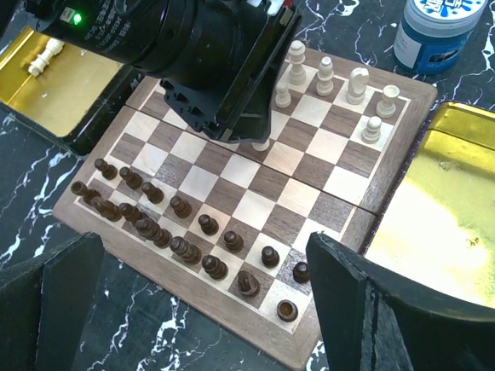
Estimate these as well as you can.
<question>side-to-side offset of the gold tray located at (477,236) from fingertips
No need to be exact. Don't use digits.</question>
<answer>two hundred twenty-five millimetres to the right</answer>
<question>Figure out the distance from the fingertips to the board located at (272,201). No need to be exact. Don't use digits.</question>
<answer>one hundred ninety-six millimetres</answer>
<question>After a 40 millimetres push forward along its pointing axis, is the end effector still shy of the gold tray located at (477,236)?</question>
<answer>yep</answer>
